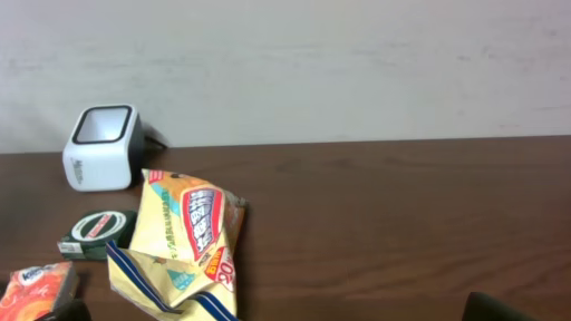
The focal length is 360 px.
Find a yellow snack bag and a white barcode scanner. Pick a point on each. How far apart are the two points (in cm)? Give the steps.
Yellow snack bag: at (171, 274), depth ≈ 28.4 cm
White barcode scanner: at (102, 156), depth ≈ 47.1 cm
Gap across the image ≈ 18.3 cm
Depth gap = 47.1 − 28.4 = 18.7 cm
Distance = √(gap across the image² + depth gap²) = √(18.3² + 18.7²) = 26.2 cm
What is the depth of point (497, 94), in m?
0.57
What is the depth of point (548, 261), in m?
0.34
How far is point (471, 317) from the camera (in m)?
0.09
